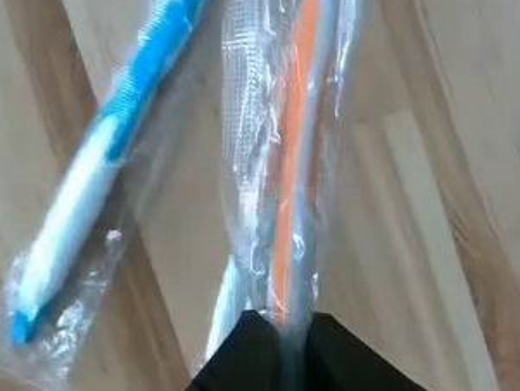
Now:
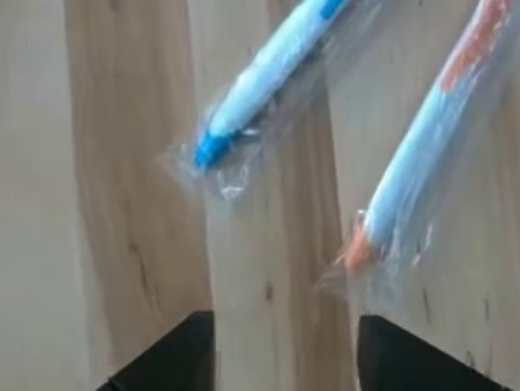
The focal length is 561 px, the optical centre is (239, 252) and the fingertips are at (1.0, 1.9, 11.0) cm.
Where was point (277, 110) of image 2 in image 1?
[89, 264]
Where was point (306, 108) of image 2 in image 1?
[120, 255]
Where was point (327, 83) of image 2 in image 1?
[137, 224]
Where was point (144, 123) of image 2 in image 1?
out of view
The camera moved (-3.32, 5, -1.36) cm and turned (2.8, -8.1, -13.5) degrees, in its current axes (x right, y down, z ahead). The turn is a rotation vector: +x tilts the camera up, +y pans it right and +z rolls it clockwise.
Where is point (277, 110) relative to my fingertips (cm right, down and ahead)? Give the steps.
In image 1: (89, 264)
Lens distortion: small
Corrected for the turn = (89, 264) rotated by (-2.8, 8.1, 13.5) degrees = (169, 265)
Shift in y = 265 - 110 = 155 px
Pixels from centre = 265 - 252 = 13 px
Depth = (focal length · move down - pixels from centre · move ahead) / shift = (561 · 5 - 13 · (-1.36)) / 155 = (2805 - (-17.68)) / 155 = 2822.68 / 155 = 18.2 cm
Right of the camera = (x - centre x) · depth / focal length = (277 - 239) · 18.2 / 561 = 1.2 cm
Down from the camera = (y - centre y) · depth / focal length = (110 - 252) · 18.2 / 561 = -4.6 cm
Offset = (right, down, depth) - fingertips = (1.2, -4.6, 18.2) - (1.0, 1.9, 11.0) = (0.2, -6.5, 7.2) cm
Between the fingers? no
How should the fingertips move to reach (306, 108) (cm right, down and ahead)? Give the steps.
In image 1: (120, 255)
Lens distortion: small
Corrected for the turn = (120, 255) rotated by (-2.8, 8.1, 13.5) degrees = (200, 264)
Shift in y = 264 - 108 = 156 px
Pixels from centre = 264 - 252 = 12 px
Depth = (focal length · move down - pixels from centre · move ahead) / shift = (561 · 5 - 12 · (-1.36)) / 156 = (2805 - (-16.32)) / 156 = 2821.32 / 156 = 18.1 cm
Right of the camera = (x - centre x) · depth / focal length = (306 - 239) · 18.1 / 561 = 2.2 cm
Down from the camera = (y - centre y) · depth / focal length = (108 - 252) · 18.1 / 561 = -4.6 cm
Offset = (right, down, depth) - fingertips = (2.2, -4.6, 18.1) - (1.0, 1.9, 11.0) = (1.2, -6.5, 7.1) cm
Between the fingers? no
